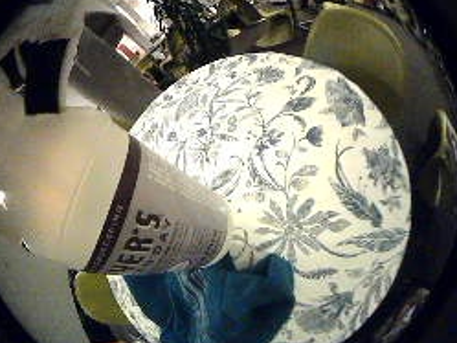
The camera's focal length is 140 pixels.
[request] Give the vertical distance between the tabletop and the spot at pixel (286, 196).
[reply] 0 millimetres.
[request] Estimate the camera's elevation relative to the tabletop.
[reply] 218 millimetres.
